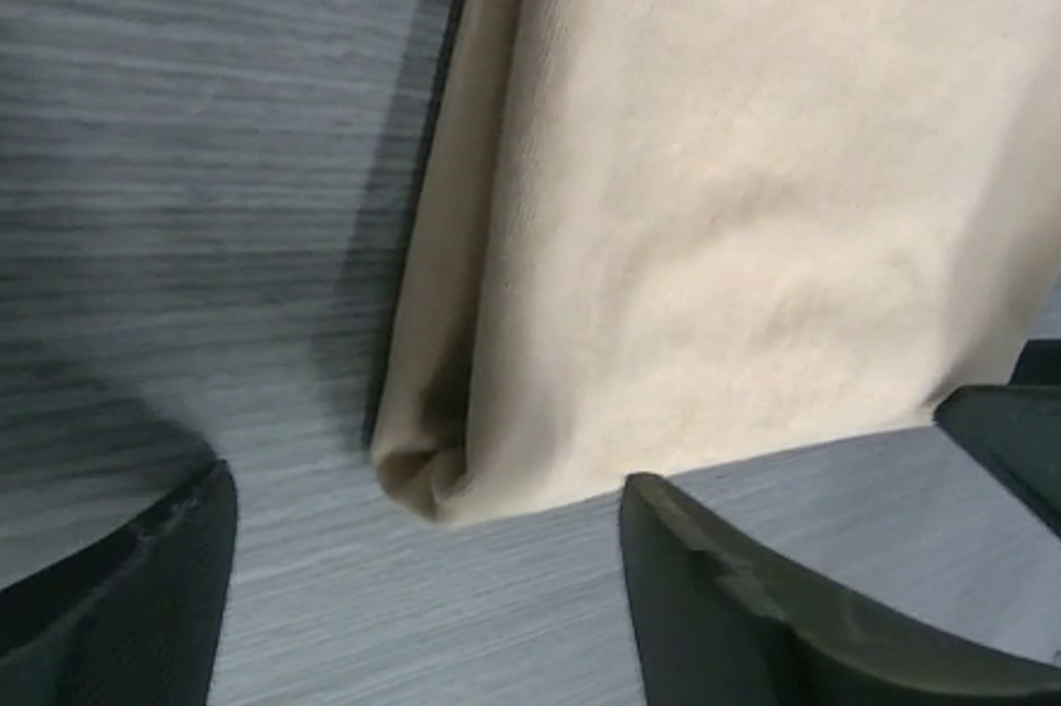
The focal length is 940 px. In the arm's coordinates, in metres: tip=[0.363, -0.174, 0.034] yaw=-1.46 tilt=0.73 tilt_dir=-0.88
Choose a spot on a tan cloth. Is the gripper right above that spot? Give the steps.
Tan cloth: pixel (805, 58)
Going straight down, the gripper lands at: (376, 438)
Error right in the image: about 0.090 m
Error up in the image: about 0.055 m
Image right, in the arm's axes = (cos(yaw), sin(yaw)) = (cos(-1.46), sin(-1.46)) = (0.111, -0.994)
Image up, in the arm's axes = (-sin(yaw), cos(yaw)) = (0.994, 0.111)
Move = error right * image right + error up * image up = 0.090 * (0.111, -0.994) + 0.055 * (0.994, 0.111) = (0.065, -0.083) m
Target = tip + move = (0.363, -0.174) + (0.065, -0.083) = (0.428, -0.257) m
Distance to move = sqrt(0.065^2 + (-0.083)^2) = 0.105 m
Lined up (within 0.02 m)? 0.105 >= 0.02, so no
